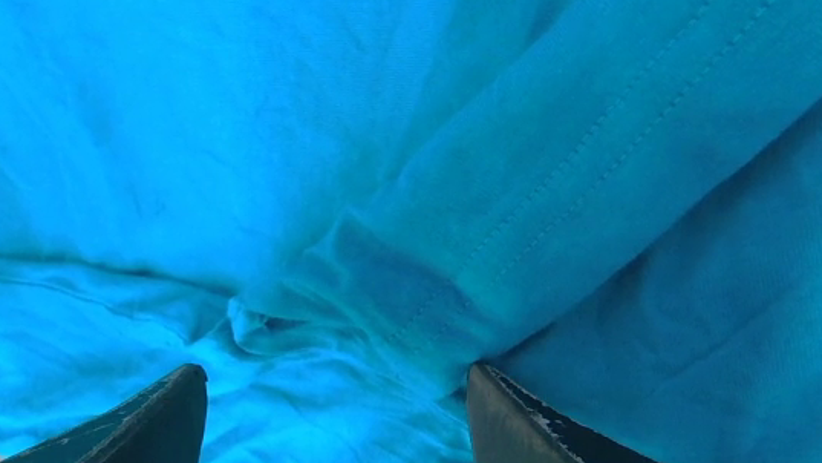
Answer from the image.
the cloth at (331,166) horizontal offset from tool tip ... Left by 0.1 cm.
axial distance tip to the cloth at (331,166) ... 4.5 cm.
